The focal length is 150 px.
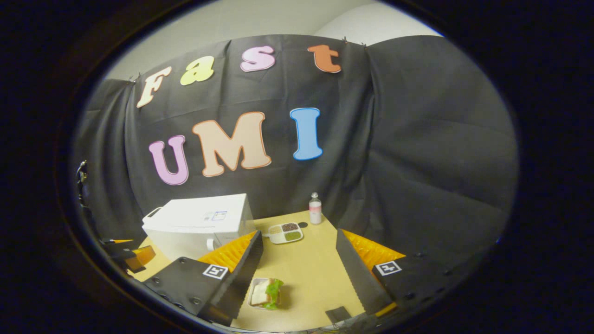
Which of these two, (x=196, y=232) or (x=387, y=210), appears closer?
(x=196, y=232)

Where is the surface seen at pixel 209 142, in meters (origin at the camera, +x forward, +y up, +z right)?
(0.599, 0.148, -0.409)

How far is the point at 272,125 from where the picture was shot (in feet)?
2.18

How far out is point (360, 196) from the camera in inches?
36.04

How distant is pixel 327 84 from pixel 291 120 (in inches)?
12.97

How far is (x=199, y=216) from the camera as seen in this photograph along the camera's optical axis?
0.41 meters

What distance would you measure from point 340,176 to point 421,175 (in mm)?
474

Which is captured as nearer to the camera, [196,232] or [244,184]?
[196,232]

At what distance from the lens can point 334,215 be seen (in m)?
0.93

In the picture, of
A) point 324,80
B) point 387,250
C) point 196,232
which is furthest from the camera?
point 324,80

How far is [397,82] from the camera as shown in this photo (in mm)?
528

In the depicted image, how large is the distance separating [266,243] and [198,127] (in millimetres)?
689

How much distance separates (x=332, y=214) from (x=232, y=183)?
0.65 m

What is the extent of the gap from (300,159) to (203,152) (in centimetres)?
49.6

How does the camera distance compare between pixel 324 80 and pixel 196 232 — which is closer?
pixel 196 232

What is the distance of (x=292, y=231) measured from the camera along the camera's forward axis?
25.94 inches

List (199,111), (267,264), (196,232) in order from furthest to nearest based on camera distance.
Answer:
(199,111) > (267,264) > (196,232)

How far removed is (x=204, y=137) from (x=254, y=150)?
0.26 meters

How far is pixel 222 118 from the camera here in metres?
0.58

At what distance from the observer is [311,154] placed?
0.77 m

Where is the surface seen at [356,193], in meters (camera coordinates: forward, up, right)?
(0.922, -0.177, 0.399)

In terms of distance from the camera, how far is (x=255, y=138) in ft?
2.17

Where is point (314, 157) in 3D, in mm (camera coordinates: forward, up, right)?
(775, 80, 92)
